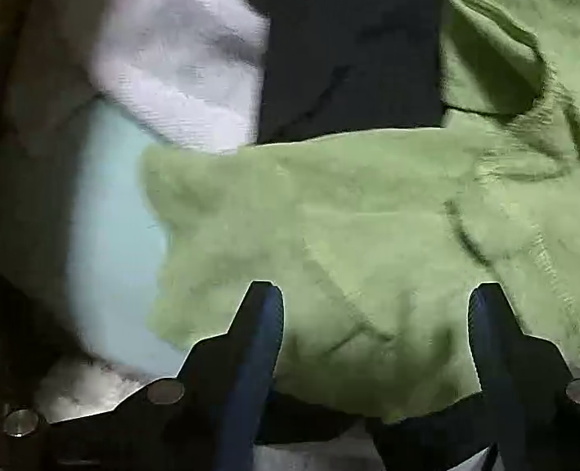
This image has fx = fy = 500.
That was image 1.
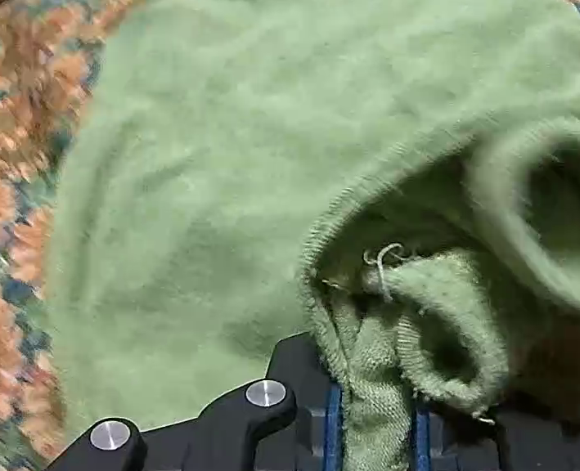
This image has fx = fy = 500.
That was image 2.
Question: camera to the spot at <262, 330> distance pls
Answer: Maybe 5.5 inches.

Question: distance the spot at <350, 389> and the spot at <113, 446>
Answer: Best guess: 1.7 inches.

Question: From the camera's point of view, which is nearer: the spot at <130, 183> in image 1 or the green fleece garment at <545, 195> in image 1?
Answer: That would be the green fleece garment at <545, 195> in image 1.

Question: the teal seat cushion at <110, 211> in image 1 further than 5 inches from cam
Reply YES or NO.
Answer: YES.

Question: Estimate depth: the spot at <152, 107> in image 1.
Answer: Maybe 10.4 inches.

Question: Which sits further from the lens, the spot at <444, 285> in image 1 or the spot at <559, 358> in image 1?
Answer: It would be the spot at <444, 285> in image 1.

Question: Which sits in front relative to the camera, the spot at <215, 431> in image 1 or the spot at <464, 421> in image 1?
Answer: The spot at <215, 431> in image 1 is closest.

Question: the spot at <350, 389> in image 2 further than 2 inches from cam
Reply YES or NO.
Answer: YES.

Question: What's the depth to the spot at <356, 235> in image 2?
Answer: The camera is 3.7 inches from the spot at <356, 235> in image 2.

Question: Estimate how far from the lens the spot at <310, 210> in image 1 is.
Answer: Roughly 7.2 inches from the viewpoint.

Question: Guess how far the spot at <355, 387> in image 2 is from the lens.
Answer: About 3.5 inches from the camera.

